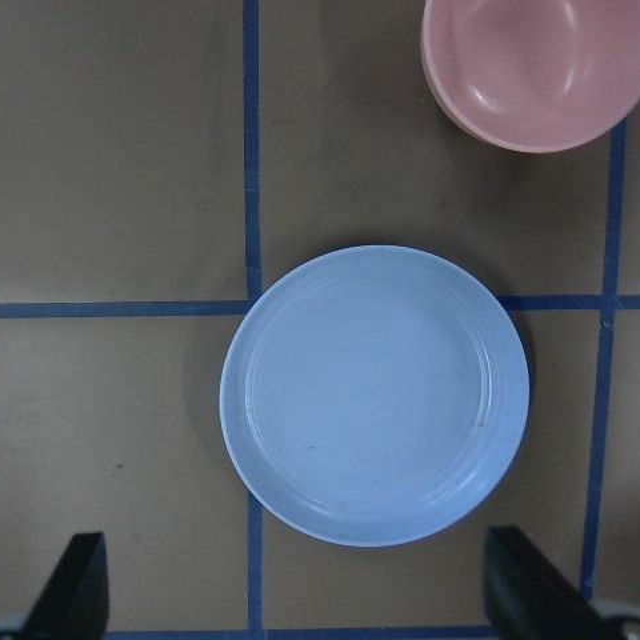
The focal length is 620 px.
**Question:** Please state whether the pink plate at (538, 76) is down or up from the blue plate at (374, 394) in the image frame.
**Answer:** up

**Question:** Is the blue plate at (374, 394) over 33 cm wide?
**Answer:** nope

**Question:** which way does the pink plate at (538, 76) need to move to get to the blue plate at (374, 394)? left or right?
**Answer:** left

